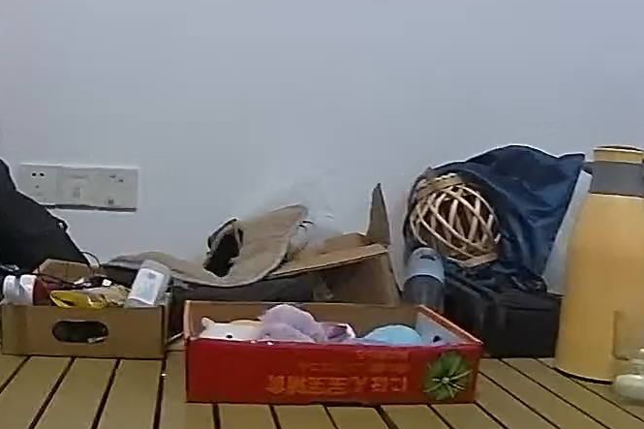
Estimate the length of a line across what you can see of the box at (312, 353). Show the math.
Physical span ~ 32.3 cm
Opposite edges: (186, 351), (481, 356)
Apparent span = sqrt((481 - 186)**2 + (356 - 351)**2) = 295 px
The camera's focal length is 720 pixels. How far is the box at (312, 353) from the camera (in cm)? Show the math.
Distance from the camera = focal length * physical span / apparent span = 720 * 32.3 / 295 = 78.8 cm
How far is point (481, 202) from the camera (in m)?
1.378
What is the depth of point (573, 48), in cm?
153.4
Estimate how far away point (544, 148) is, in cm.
155.2
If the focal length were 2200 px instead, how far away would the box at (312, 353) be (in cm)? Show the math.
Distance from the camera = focal length * physical span / apparent span = 2200 * 32.3 / 295 = 240.9 cm
